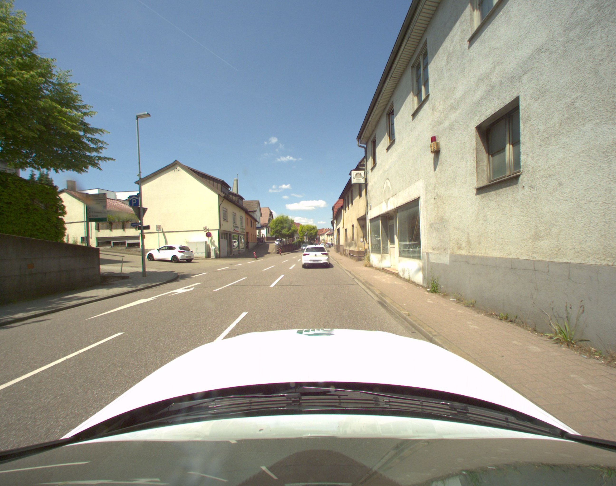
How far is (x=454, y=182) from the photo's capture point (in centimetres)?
515

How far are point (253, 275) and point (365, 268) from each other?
18.6 ft

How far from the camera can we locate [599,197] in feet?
8.35

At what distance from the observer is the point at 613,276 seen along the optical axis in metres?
2.42

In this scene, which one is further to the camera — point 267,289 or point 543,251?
point 267,289

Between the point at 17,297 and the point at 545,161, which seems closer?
the point at 545,161

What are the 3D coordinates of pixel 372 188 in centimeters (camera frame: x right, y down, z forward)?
(314, -278, 1215)

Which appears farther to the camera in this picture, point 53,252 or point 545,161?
point 53,252

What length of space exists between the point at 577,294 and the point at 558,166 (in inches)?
62.8

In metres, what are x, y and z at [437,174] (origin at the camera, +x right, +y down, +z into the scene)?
(3.16, -1.68, 5.83)

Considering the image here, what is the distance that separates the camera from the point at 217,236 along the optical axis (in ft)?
82.7

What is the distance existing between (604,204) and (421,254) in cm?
429

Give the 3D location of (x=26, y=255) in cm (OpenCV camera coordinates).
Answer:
(-878, 44, 707)

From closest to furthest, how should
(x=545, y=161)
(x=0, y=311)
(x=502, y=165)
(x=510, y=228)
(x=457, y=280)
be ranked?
(x=545, y=161), (x=510, y=228), (x=502, y=165), (x=457, y=280), (x=0, y=311)

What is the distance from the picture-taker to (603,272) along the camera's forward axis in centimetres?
250

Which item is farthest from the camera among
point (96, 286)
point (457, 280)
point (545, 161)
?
point (96, 286)

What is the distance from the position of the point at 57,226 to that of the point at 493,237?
15281mm

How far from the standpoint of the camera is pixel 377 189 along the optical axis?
11.0 metres

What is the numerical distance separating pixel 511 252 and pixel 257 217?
183 ft

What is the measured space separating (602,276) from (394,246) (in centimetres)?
747

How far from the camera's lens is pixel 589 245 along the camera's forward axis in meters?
2.65

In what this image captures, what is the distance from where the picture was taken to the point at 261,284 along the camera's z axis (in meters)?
8.61

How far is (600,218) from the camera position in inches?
100
